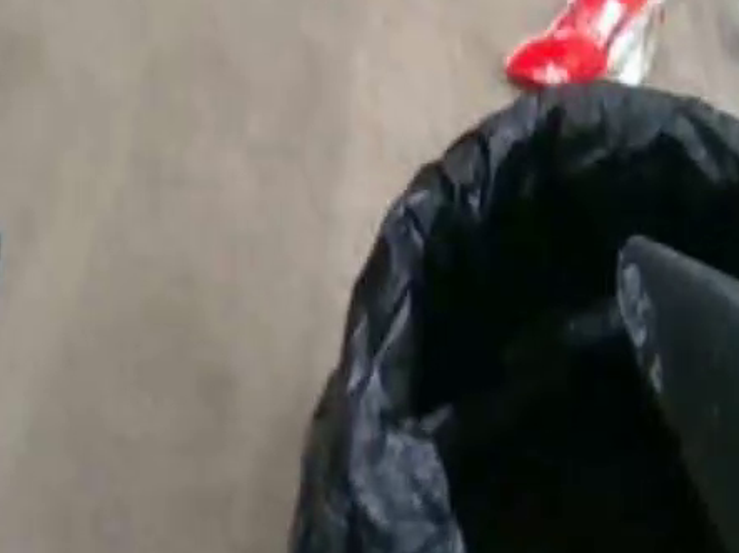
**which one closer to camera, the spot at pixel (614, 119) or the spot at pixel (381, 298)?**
the spot at pixel (381, 298)

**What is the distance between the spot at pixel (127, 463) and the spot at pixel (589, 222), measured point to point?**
around 0.295m

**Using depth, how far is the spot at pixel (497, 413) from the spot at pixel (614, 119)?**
around 0.135m

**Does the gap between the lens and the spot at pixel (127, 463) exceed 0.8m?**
no

